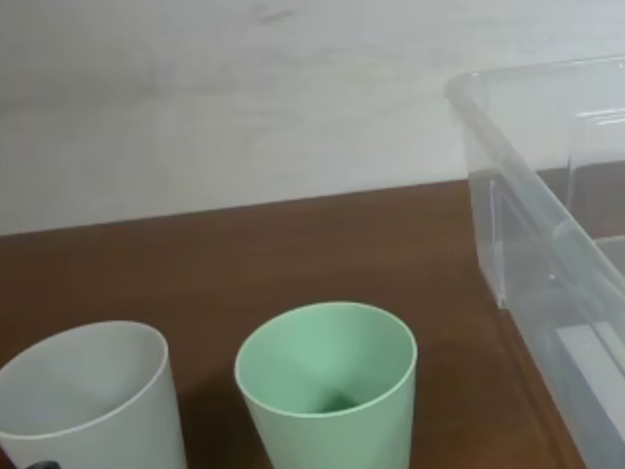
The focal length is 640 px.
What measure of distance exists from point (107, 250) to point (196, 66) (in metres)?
0.18

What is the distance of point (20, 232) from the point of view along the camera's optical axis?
26.14 inches

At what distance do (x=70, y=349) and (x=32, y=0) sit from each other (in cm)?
37.4

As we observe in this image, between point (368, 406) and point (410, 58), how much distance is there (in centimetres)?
41.6

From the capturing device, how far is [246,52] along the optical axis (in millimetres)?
585

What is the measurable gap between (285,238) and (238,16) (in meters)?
0.19

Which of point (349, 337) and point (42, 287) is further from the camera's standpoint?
point (42, 287)

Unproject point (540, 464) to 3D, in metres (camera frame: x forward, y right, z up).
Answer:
(0.301, 0.113, -0.113)

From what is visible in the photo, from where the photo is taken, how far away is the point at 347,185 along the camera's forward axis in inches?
25.07

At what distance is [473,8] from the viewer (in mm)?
563

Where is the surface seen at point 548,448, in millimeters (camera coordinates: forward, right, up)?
(309, 120, -108)

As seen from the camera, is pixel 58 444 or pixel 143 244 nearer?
pixel 58 444

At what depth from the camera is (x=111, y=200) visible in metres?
0.65

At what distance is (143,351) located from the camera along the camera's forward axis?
0.31m

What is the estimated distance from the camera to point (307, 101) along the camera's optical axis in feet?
1.97

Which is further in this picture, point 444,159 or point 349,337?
point 444,159

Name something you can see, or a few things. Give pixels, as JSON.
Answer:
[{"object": "container", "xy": [584, 248]}]

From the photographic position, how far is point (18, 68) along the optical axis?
59.6 centimetres
